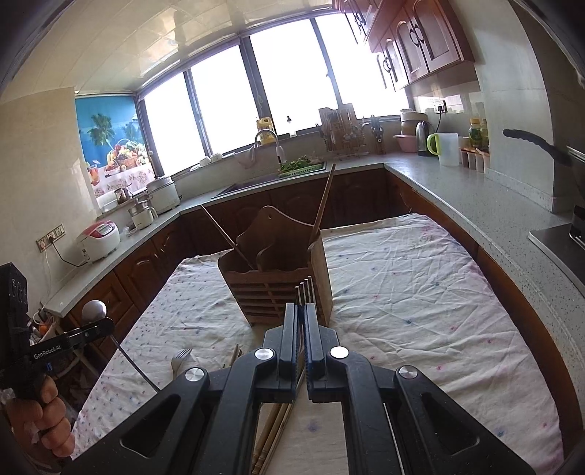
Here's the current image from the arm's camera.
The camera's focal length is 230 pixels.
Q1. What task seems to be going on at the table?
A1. Long, thin utensils seem to be being sorted into a brown holder.

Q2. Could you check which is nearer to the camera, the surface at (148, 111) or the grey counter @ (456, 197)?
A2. The grey counter @ (456, 197)

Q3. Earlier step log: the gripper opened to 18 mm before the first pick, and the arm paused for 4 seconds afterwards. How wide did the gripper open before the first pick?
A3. The gripper opened to 18 mm before the first pick.

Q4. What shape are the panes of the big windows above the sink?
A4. Tall, slanted four-sided panes

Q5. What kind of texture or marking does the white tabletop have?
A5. A wood-grain look with plank lines

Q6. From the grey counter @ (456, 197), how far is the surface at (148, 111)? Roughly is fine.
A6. 112 in

